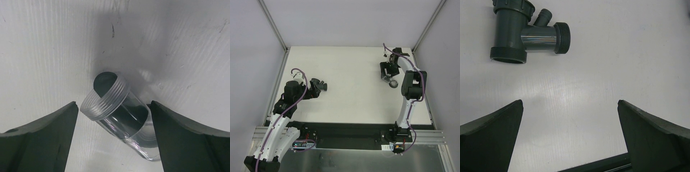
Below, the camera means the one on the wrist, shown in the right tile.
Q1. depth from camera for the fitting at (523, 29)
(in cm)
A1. 25.3 centimetres.

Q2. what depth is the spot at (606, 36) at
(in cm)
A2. I'd say 37.1 centimetres.

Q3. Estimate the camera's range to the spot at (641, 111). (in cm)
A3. It's 11.6 centimetres away.

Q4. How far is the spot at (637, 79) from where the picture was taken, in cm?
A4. Somewhere near 40.0 centimetres.

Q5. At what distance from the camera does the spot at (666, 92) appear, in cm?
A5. The camera is 43.6 centimetres from the spot at (666, 92).

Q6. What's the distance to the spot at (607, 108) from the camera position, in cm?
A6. 36.2 centimetres from the camera.

